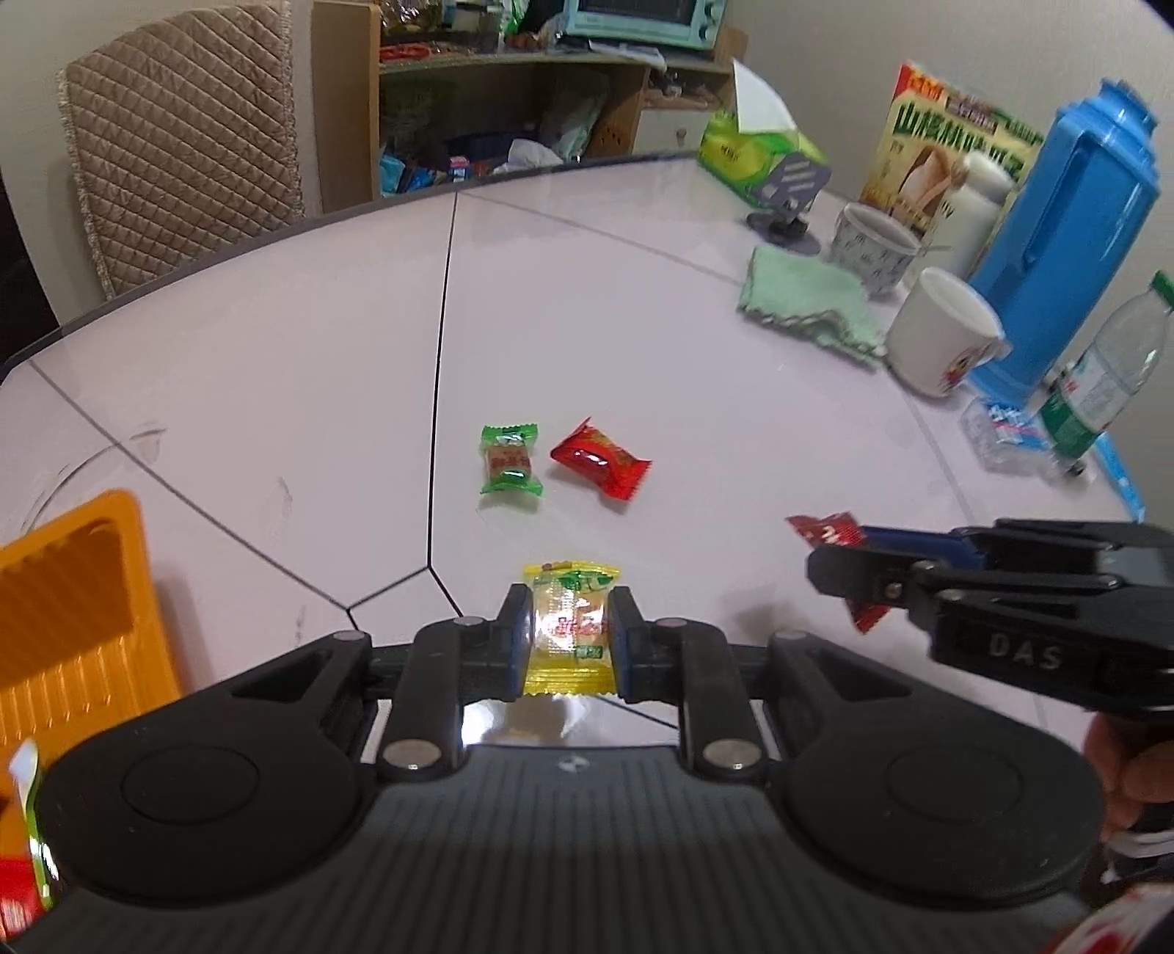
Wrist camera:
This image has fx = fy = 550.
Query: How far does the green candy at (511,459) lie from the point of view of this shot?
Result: 276 mm
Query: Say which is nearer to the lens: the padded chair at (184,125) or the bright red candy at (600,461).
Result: The bright red candy
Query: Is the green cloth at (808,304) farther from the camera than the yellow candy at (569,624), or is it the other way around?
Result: The green cloth
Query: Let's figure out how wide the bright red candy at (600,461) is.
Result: 25 mm
